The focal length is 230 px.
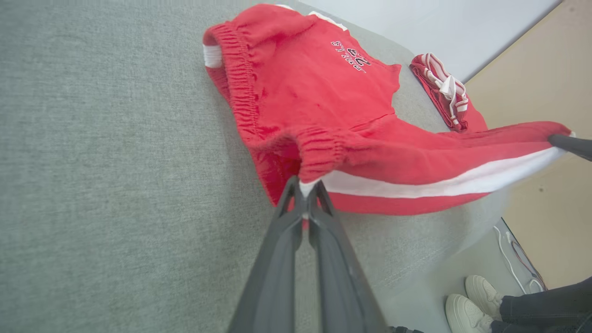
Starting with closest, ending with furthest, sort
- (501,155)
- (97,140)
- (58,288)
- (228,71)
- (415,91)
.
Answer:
(58,288)
(97,140)
(228,71)
(501,155)
(415,91)

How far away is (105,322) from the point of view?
10.3cm

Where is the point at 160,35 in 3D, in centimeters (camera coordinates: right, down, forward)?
(-11.6, -11.9, 18.4)

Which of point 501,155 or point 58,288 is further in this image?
point 501,155

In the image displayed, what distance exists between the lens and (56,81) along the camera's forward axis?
5.10 inches

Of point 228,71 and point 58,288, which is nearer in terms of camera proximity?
point 58,288

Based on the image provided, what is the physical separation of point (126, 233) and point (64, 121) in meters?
0.076

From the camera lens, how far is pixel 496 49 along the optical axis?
105.5cm

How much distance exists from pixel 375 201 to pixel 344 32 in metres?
0.313

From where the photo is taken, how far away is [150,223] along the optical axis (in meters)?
0.127

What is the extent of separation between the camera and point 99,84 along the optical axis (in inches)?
5.56

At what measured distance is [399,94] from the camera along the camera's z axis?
370mm

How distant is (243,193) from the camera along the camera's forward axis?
0.531ft

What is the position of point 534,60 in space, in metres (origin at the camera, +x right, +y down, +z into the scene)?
(1.118, -0.542, 0.974)

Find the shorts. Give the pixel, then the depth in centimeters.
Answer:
(324, 107), 22.0 centimeters

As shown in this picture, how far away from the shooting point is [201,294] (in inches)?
5.01

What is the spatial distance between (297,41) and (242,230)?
0.734 feet

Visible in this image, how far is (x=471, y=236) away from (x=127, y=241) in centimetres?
39.1
